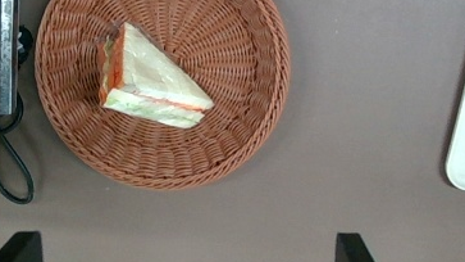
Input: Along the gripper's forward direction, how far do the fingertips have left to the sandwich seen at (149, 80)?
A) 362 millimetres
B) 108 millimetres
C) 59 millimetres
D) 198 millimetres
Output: A)
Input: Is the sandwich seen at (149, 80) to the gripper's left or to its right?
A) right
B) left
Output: B)
